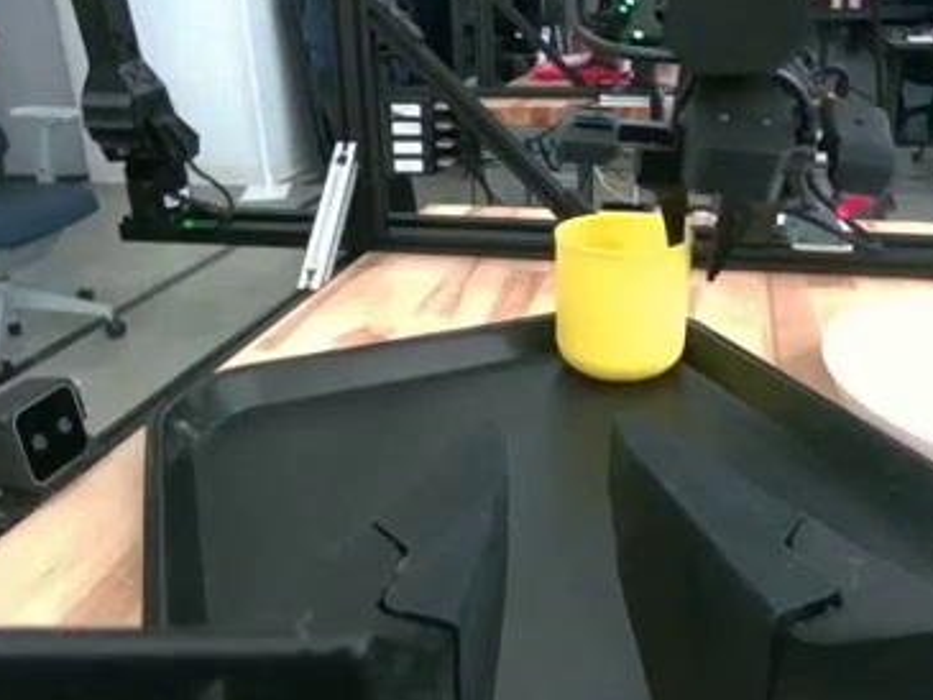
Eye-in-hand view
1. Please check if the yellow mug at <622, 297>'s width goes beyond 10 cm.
no
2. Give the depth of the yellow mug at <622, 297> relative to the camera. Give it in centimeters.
about 50.7 cm
